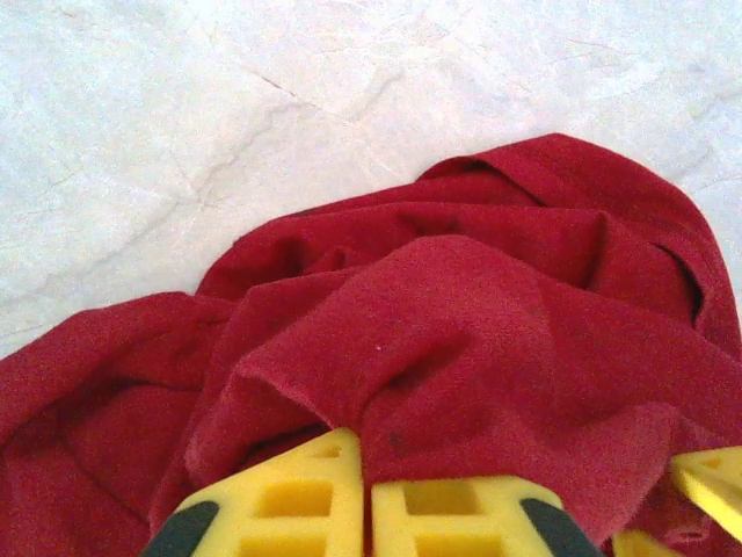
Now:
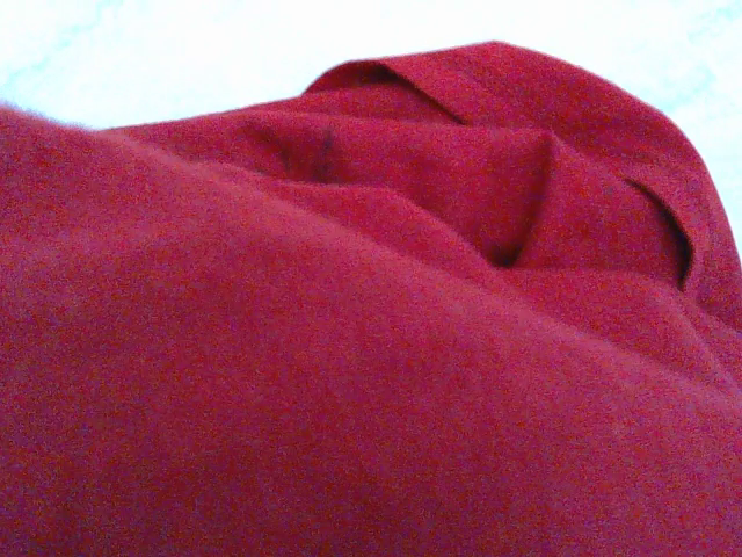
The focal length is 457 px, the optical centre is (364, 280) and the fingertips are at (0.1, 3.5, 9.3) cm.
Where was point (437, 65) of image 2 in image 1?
[519, 158]
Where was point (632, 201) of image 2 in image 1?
[661, 261]
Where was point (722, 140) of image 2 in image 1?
[719, 201]
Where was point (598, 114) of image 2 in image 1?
[635, 192]
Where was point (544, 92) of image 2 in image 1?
[596, 176]
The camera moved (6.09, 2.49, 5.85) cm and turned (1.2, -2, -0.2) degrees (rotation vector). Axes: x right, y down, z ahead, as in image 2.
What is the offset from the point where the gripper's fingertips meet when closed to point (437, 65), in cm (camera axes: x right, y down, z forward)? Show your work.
In image 1: (519, 158)
Lens distortion: small
Corrected for the turn = (519, 158) rotated by (-1.2, 2, 0.2) degrees = (537, 167)
Disparity in y = 167 - 65 = 102 px
Pixels from centre = 167 - 280 = -113 px
Depth = (focal length * move down - pixels from centre * move ahead) / disparity = (457 * 2.49 - (-113) * 5.85) / 102 = (1137.93 - (-661.05)) / 102 = 1798.98 / 102 = 17.6 cm
Right of the camera = (x - centre x) * depth / focal length = (437 - 364) * 17.6 / 457 = 2.8 cm
Down from the camera = (y - centre y) * depth / focal length = (65 - 280) * 17.6 / 457 = -8.3 cm
Offset = (right, down, depth) - fingertips = (2.8, -8.3, 17.6) - (0.1, 3.5, 9.3) = (2.7, -11.8, 8.3) cm
Is that point where the fingertips would close? no
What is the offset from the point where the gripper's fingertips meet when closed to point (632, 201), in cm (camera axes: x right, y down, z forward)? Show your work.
In image 1: (661, 261)
Lens distortion: small
Corrected for the turn = (661, 261) rotated by (-1.2, 2, 0.2) degrees = (684, 271)
Disparity in y = 271 - 201 = 70 px
Pixels from centre = 271 - 280 = -9 px
Depth = (focal length * move down - pixels from centre * move ahead) / disparity = (457 * 2.49 - (-9) * 5.85) / 70 = (1137.93 - (-52.65)) / 70 = 1190.58 / 70 = 17.0 cm
Right of the camera = (x - centre x) * depth / focal length = (632 - 364) * 17.0 / 457 = 10.0 cm
Down from the camera = (y - centre y) * depth / focal length = (201 - 280) * 17.0 / 457 = -2.9 cm
Offset = (right, down, depth) - fingertips = (10.0, -2.9, 17.0) - (0.1, 3.5, 9.3) = (9.9, -6.4, 7.7) cm
Is that point where the fingertips would close? no
